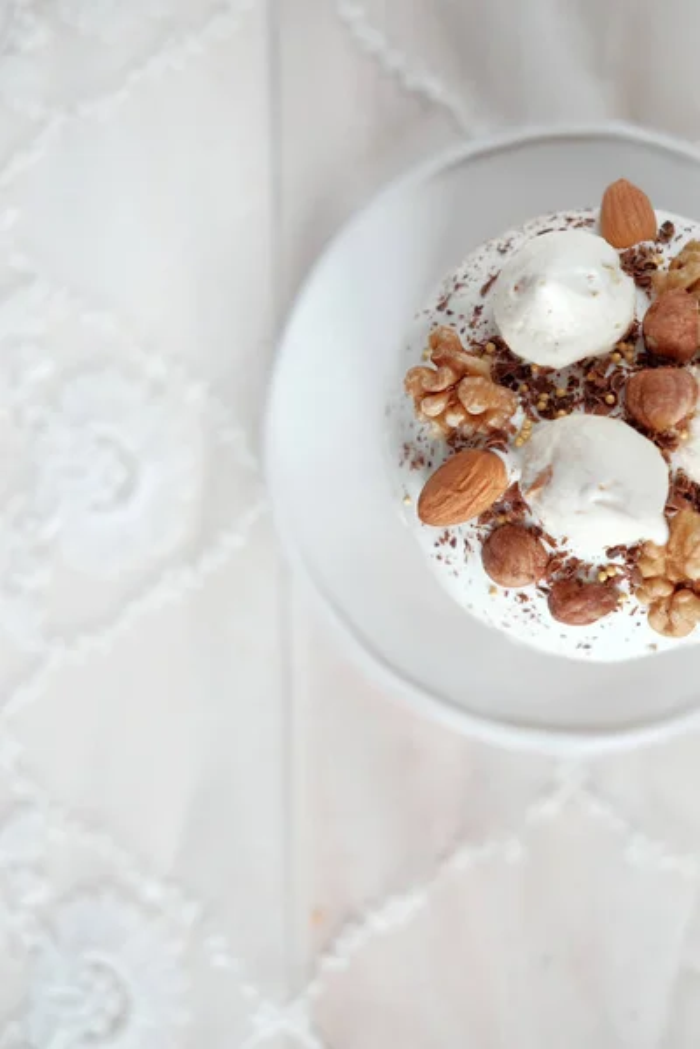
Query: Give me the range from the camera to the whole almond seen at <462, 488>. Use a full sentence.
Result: The whole almond seen at <462, 488> is at a depth of 36.3 cm.
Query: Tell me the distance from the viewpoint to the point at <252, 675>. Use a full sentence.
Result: The range from the camera to the point at <252, 675> is 47.6 cm.
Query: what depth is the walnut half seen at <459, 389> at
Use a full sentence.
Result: From where the picture was taken, the walnut half seen at <459, 389> is about 37.0 cm away.
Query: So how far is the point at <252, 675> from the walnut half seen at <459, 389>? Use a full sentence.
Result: The point at <252, 675> and the walnut half seen at <459, 389> are 14.3 cm apart.
